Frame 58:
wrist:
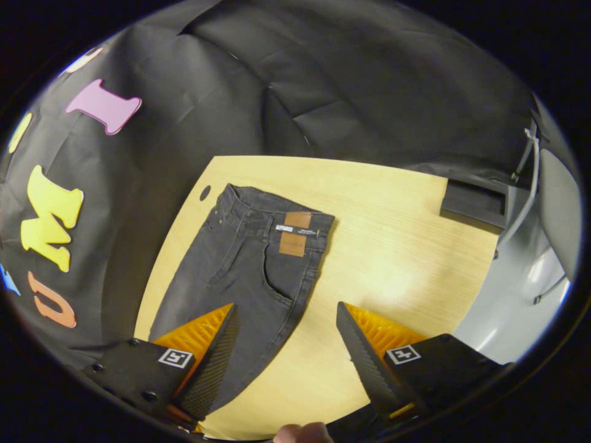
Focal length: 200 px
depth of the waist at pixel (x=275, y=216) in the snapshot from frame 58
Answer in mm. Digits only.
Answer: 287
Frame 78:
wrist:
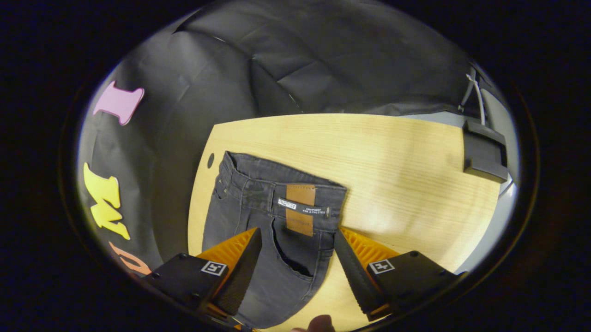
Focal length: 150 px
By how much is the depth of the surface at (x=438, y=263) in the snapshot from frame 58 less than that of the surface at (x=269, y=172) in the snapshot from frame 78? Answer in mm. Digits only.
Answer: 64
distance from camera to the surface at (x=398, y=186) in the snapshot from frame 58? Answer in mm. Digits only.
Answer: 219
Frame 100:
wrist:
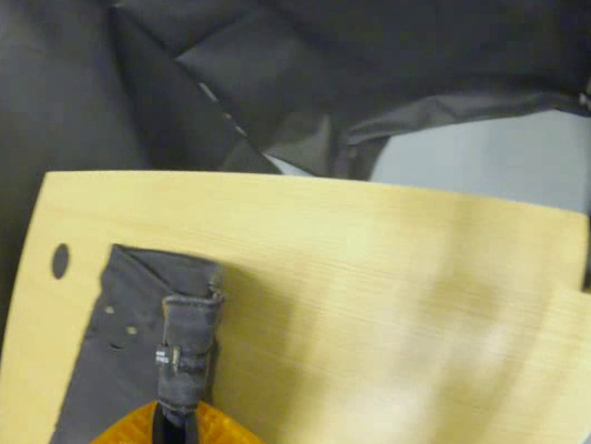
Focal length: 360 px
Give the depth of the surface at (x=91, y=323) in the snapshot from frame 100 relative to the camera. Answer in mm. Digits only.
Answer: 353
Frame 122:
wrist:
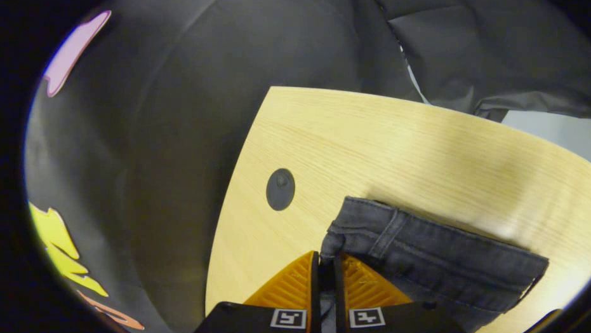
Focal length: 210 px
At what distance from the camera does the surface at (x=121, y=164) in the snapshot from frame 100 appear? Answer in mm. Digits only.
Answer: 633
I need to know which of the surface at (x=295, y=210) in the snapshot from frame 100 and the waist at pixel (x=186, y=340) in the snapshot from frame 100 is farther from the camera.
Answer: surface at (x=295, y=210) in the snapshot from frame 100
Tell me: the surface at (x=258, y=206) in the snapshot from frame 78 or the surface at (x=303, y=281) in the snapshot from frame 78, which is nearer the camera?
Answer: surface at (x=303, y=281) in the snapshot from frame 78
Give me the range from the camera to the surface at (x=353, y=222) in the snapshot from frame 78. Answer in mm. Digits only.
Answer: 142
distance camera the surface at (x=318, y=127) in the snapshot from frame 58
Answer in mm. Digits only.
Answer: 821
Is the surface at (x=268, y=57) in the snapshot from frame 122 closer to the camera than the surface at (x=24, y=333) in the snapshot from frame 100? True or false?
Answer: true
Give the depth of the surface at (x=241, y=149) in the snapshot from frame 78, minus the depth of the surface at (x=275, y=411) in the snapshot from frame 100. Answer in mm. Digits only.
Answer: 63
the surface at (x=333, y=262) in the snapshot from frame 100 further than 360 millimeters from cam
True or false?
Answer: false
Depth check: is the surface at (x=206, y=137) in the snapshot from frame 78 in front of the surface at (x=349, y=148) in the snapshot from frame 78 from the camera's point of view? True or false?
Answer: false
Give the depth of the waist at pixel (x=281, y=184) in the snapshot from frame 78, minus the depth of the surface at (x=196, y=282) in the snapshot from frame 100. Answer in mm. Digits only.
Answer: -97
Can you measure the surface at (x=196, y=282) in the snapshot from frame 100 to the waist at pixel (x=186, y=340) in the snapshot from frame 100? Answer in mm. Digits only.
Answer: 187
